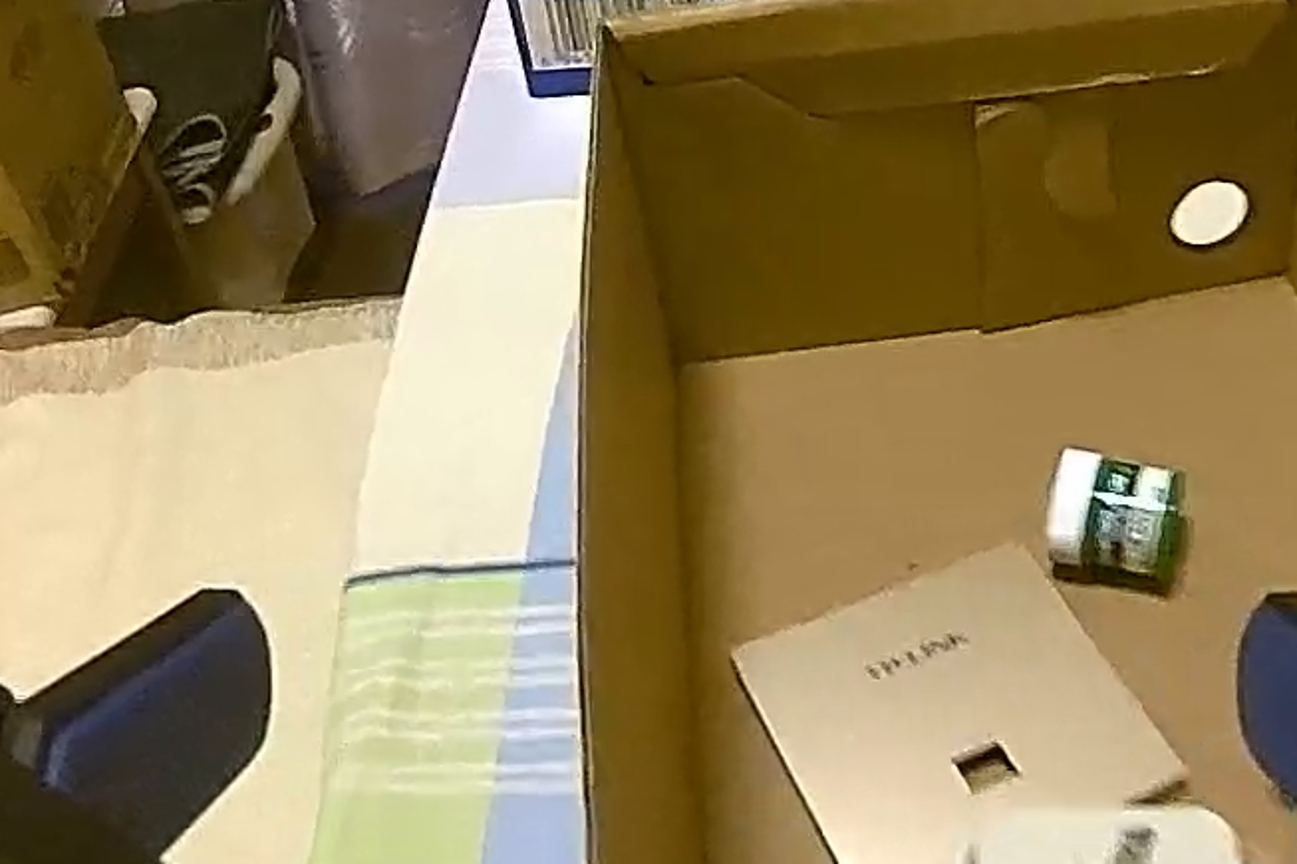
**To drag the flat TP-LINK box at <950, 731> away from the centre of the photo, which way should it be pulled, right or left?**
right

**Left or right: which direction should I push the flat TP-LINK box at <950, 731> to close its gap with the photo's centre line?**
left

